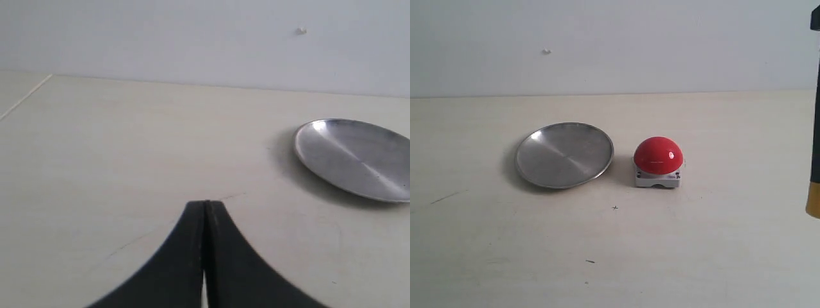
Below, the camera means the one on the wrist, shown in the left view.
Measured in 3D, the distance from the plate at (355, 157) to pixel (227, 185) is 20.8 centimetres.
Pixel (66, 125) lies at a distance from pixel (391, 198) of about 49.0 centimetres.
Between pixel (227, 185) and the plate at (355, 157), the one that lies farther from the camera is the plate at (355, 157).
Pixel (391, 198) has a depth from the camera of 40.2 centimetres.
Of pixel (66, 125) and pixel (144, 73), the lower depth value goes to pixel (66, 125).
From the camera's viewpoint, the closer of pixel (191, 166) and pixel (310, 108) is pixel (191, 166).
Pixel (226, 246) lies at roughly 8.4 centimetres from the camera.
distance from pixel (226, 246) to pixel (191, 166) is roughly 36.1 centimetres
